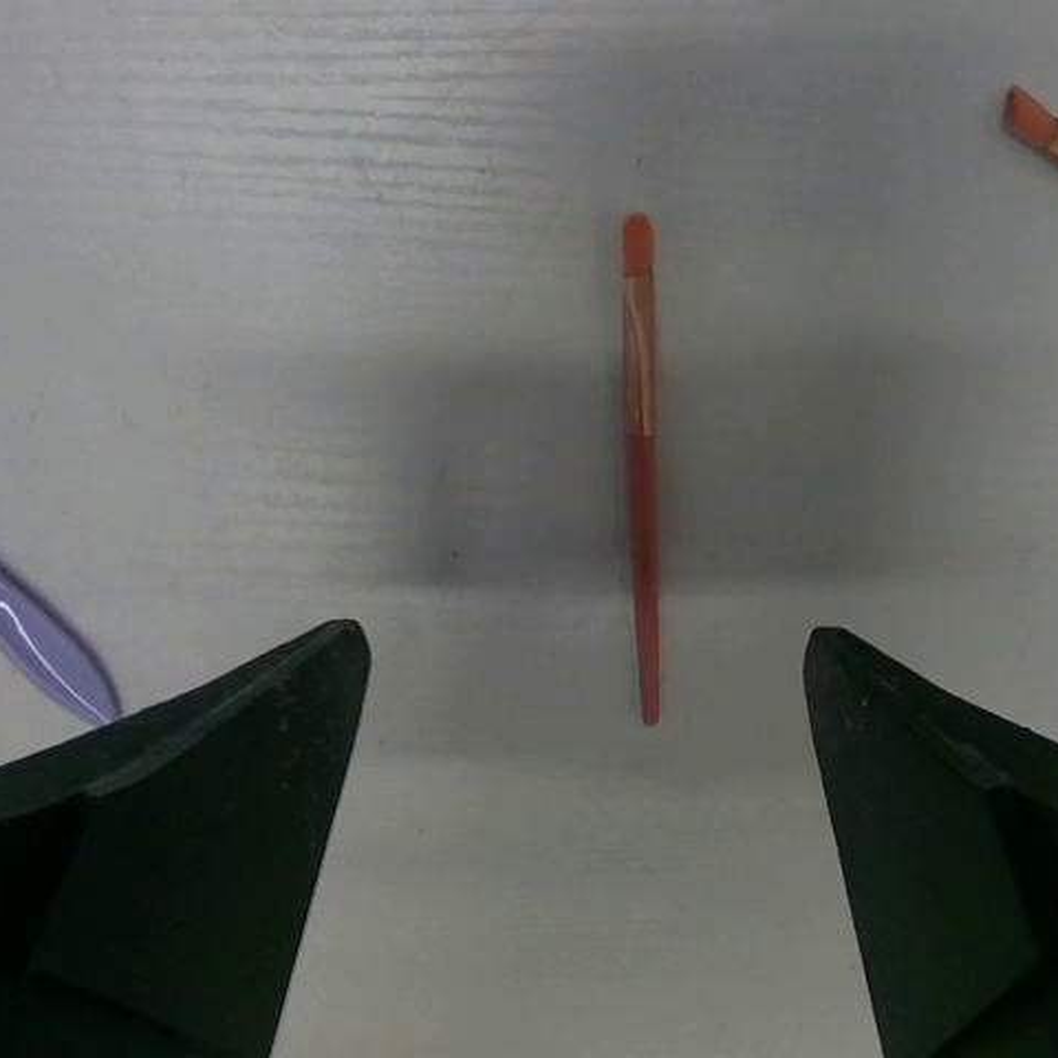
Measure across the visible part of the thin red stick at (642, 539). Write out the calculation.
True size ≈ 10.5 cm
Endpoints: (637, 214), (645, 721)
Apparent size = √((645 - 637)² + (721 - 214)²) = 507 px
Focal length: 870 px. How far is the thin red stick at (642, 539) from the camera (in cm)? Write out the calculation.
Distance from the camera = focal length · true size / apparent size = 870 · 10.5 / 507 = 18.0 cm
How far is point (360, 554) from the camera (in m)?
0.173
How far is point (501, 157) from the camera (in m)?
0.144
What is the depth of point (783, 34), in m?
0.138
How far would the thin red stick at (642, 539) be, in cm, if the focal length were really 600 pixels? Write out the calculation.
Distance from the camera = focal length · true size / apparent size = 600 · 10.5 / 507 = 12.4 cm
